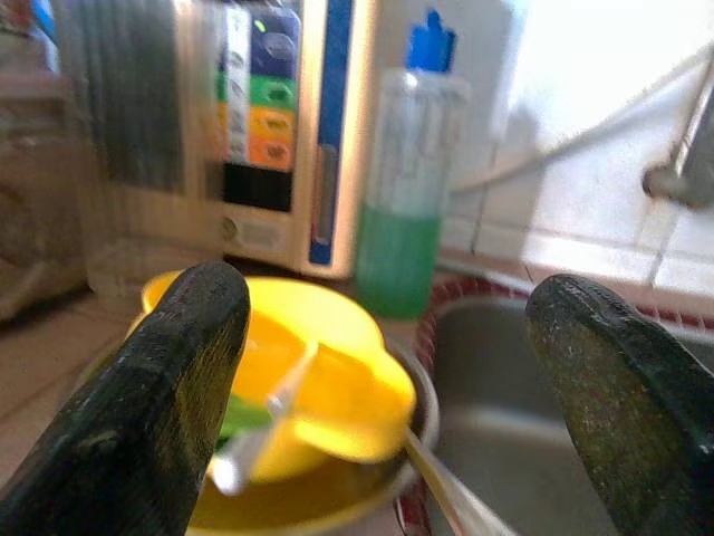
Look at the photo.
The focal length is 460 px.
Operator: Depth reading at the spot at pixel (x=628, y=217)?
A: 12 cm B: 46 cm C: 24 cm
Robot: B
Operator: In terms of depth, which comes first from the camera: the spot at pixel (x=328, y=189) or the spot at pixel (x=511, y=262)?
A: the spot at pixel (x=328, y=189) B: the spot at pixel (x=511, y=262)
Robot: A
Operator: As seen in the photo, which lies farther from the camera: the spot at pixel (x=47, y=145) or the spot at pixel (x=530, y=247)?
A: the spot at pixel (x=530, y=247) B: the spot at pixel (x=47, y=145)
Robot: A
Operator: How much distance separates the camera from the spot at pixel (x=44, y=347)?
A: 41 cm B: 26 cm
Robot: B
